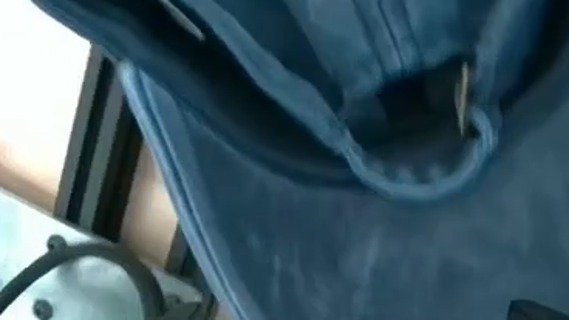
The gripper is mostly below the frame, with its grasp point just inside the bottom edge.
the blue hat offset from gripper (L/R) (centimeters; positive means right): +3.5
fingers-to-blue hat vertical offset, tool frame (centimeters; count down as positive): -3.4
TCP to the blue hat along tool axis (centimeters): 5.2
